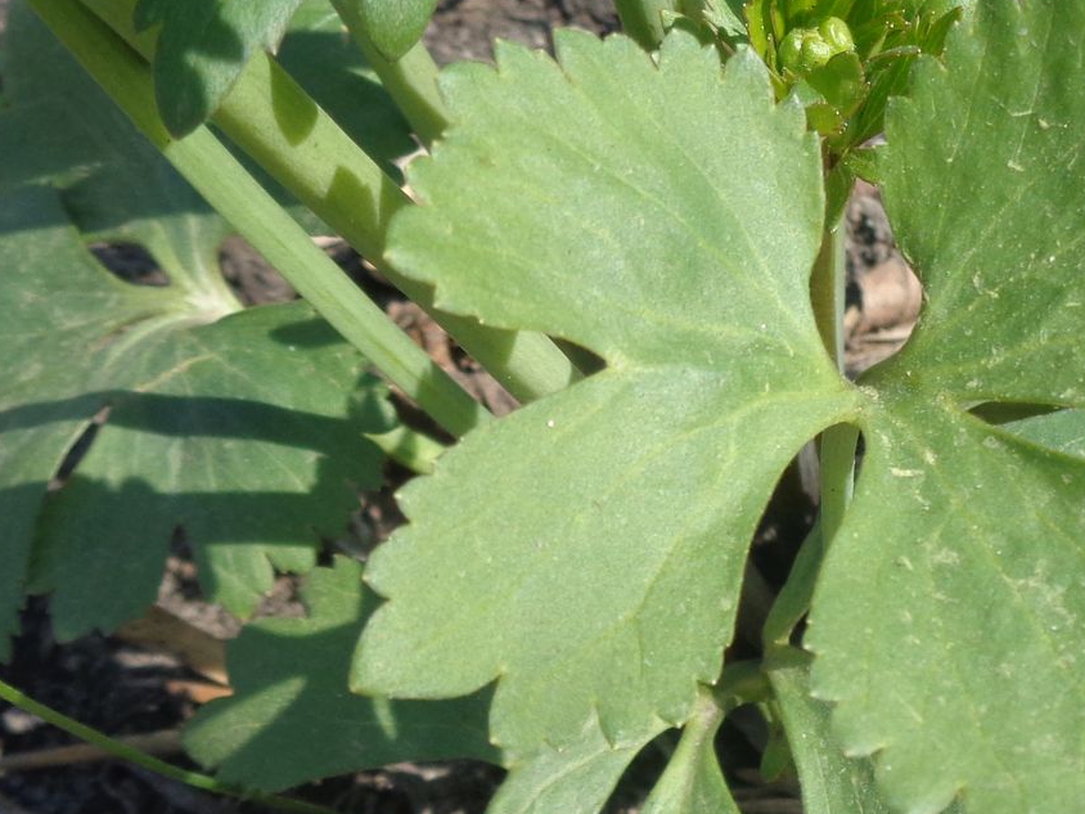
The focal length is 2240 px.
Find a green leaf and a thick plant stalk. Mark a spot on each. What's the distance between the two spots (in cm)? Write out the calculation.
Green leaf: at (630, 445), depth: about 21.5 cm
Thick plant stalk: at (230, 189), depth: about 21.1 cm
Gap across the image: about 4.4 cm
Depth gap = 21.5 - 21.1 = 0.4 cm
Straight-line distance = sqrt(gap across the image^2 + depth gap^2) = sqrt(4.4^2 + 0.4^2) = 4.4 cm
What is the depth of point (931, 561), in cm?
21.1
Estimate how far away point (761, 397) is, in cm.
22.2
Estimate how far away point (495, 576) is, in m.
0.206
